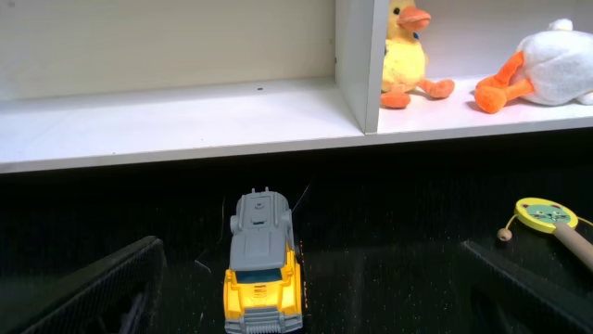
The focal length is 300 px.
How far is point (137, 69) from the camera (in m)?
0.439
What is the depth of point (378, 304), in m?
0.248
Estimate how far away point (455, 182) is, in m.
0.376
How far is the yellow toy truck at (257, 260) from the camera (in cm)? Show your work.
Real size: about 4.9 cm
Edges: (230, 262), (296, 259)
Apparent size = sqrt((296 - 230)^2 + (262 - 259)^2) = 66 px
Distance = focal length * real size / apparent size = 300 * 4.9 / 66 = 22.3 cm
